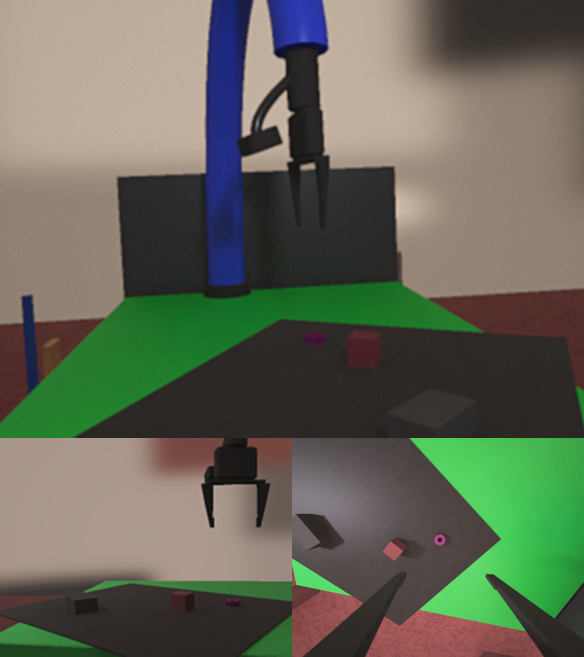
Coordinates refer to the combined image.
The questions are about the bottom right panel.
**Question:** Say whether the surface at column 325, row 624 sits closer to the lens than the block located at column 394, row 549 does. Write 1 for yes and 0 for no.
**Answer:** 0

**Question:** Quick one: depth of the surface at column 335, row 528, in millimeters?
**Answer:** Maybe 237 mm.

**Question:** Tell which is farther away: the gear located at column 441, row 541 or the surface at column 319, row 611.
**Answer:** The surface at column 319, row 611, it's more distant.

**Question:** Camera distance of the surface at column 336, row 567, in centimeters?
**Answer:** The depth is 26.8 cm.

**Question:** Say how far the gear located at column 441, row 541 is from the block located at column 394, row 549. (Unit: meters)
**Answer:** That's roughly 0.098 m.

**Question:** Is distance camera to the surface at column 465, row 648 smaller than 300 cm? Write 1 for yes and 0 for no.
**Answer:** 1

